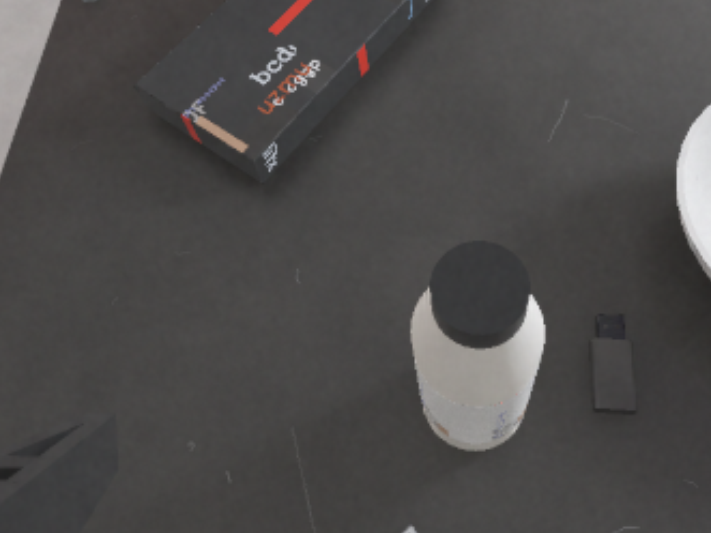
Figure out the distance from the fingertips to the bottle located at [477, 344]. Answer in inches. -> 4.8 inches.
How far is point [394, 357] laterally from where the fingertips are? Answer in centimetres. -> 1.3 centimetres to the left.
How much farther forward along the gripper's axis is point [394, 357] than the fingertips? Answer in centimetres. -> 23.0 centimetres.
